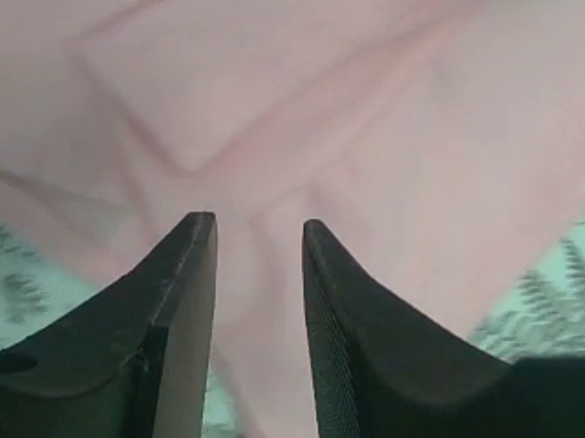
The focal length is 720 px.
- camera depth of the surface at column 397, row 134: 23.9 centimeters
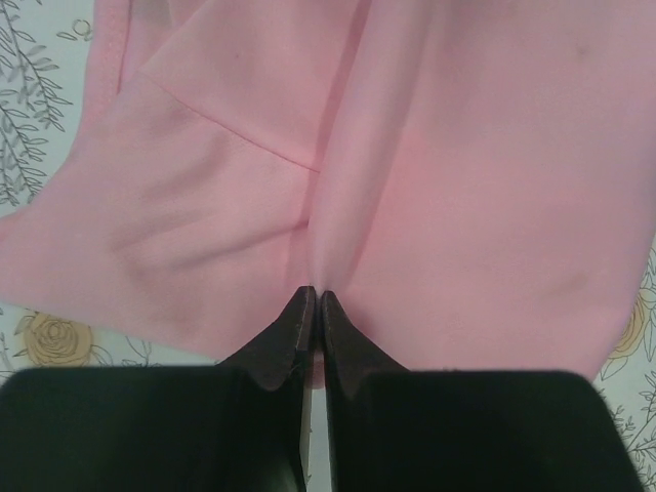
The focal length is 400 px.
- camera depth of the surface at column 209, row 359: 16.4 centimeters
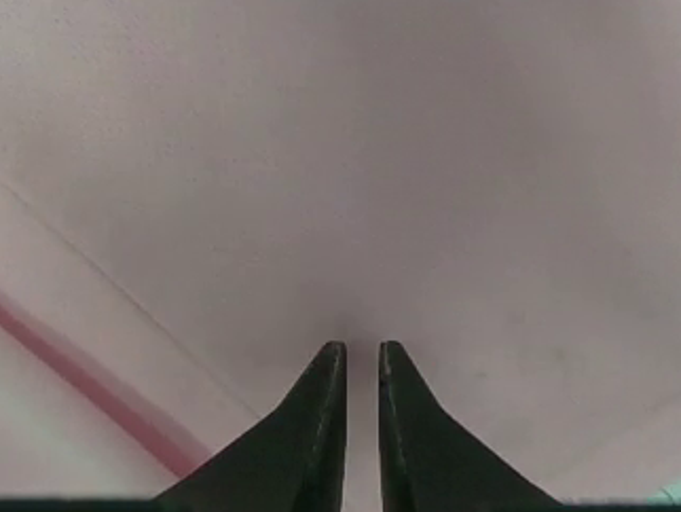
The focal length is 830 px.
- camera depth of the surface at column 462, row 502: 7.8 centimeters
